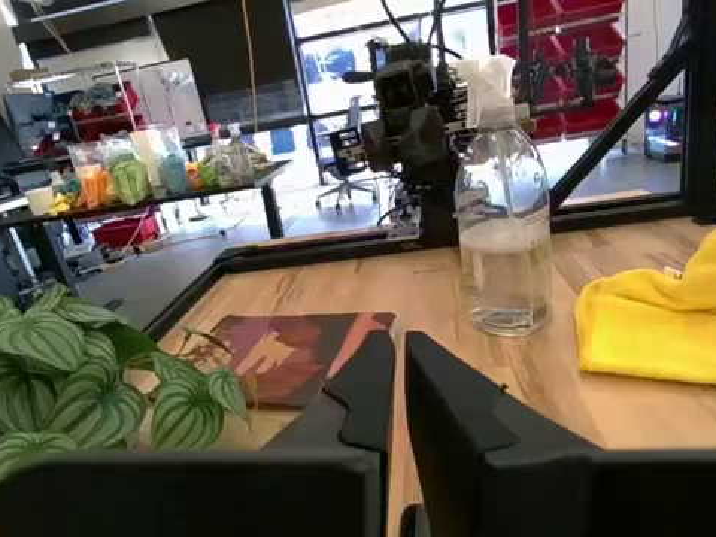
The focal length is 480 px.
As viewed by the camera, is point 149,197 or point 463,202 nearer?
point 463,202

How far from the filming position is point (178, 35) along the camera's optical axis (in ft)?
11.706

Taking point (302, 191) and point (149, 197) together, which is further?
point (302, 191)

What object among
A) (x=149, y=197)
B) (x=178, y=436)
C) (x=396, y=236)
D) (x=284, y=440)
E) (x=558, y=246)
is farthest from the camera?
(x=149, y=197)

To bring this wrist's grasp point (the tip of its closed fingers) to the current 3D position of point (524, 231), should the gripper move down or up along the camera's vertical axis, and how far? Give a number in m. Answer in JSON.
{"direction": "up", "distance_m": 0.053}

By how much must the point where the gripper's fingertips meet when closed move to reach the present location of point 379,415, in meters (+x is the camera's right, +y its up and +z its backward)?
(-0.007, 0.000, 0.042)

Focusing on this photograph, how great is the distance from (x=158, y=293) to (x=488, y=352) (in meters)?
3.040

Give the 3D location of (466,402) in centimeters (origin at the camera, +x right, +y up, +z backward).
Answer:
(1.6, -2.0, -7.1)

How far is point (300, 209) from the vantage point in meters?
3.860

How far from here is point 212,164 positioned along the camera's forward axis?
2.819 metres

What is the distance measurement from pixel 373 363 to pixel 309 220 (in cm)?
357.9

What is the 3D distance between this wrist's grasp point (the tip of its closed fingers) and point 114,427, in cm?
29.9

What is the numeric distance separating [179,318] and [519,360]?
1.496ft

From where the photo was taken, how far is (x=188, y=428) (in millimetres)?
350

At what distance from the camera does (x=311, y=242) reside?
2.718 ft

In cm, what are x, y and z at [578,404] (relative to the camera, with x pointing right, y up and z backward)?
(16.9, -10.5, -36.8)

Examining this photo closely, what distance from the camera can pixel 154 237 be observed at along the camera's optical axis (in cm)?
440.7

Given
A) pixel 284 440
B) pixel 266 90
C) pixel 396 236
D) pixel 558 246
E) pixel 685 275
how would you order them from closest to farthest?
pixel 284 440
pixel 685 275
pixel 558 246
pixel 396 236
pixel 266 90

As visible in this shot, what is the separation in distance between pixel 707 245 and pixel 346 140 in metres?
0.398

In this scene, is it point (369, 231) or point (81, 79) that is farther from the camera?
point (81, 79)

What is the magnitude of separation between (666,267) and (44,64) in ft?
15.322

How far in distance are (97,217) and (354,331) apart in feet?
8.879

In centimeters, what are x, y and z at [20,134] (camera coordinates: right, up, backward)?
(-276.3, 109.3, -391.4)

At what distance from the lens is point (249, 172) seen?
282.3 cm

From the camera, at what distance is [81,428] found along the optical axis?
0.318m

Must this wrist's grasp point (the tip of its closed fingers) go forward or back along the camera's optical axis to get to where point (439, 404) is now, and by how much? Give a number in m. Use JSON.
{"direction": "back", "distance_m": 0.036}

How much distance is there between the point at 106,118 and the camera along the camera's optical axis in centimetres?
381.7
